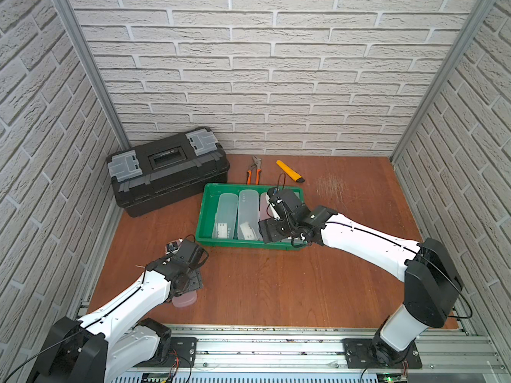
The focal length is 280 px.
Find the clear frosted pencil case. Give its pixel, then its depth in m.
(223, 227), 0.980 m
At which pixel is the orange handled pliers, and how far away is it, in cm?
(257, 161), 120.5 cm
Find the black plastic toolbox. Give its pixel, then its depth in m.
(142, 176), 0.928 m
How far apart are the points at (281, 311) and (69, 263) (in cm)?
66.9
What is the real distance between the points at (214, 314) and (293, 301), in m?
0.24
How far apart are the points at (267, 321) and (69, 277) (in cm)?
62.6
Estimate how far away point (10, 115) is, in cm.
63.0
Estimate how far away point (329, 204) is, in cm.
108.0
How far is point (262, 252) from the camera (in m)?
0.95
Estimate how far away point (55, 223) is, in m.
0.79
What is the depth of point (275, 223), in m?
0.78
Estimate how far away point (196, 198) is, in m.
1.08
